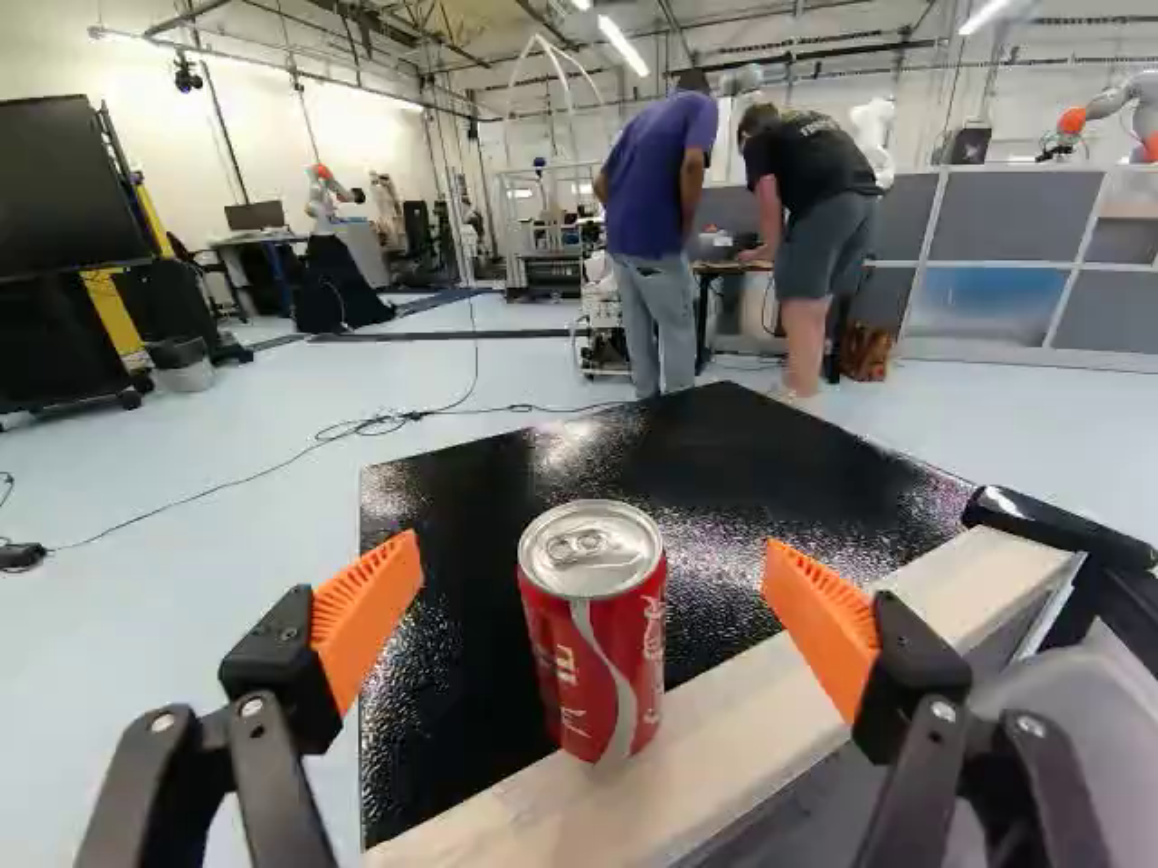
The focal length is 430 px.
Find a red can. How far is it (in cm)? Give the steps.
Pixel: (597, 662)
Opposite edges: (529, 631), (663, 631)
Apparent span = 663 - 529 = 134 px
Real span: about 4.9 cm
Distance from the camera = focal length * real span / apparent span = 430 * 4.9 / 134 = 15.7 cm
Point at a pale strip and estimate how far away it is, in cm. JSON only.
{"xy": [726, 751], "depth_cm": 19.0}
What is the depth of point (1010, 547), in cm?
28.9
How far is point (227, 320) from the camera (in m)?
5.804
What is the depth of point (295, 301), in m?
4.868
